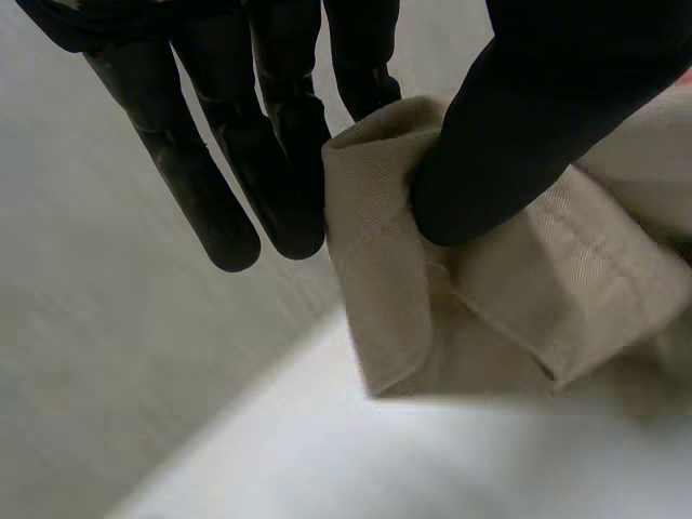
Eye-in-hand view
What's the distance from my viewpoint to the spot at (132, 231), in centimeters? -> around 50.5 centimeters
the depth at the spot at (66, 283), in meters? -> around 0.473 meters
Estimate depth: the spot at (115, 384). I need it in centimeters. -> around 49.3 centimeters
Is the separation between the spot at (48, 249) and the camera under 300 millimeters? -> no
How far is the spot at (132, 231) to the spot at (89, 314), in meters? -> around 0.106 meters
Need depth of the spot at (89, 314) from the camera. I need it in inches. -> around 19.0 inches
